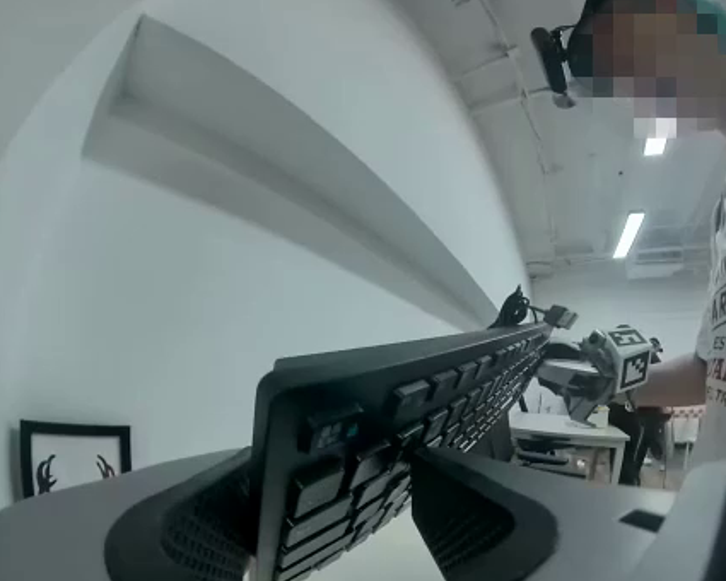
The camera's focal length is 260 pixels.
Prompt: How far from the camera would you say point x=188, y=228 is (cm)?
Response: 37.0 cm.

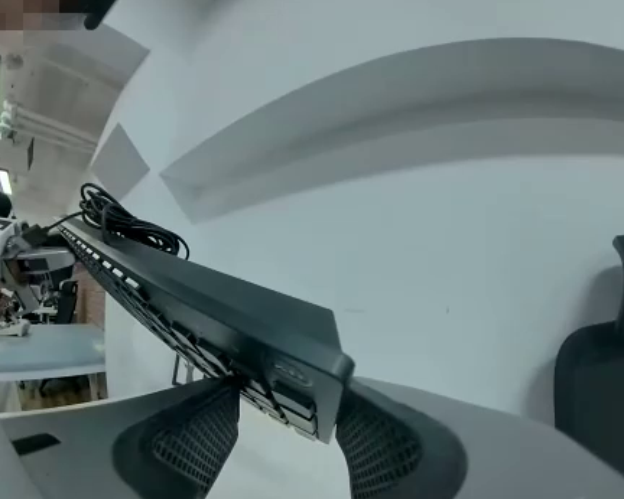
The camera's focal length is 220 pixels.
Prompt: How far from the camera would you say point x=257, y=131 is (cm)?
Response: 52.1 cm.

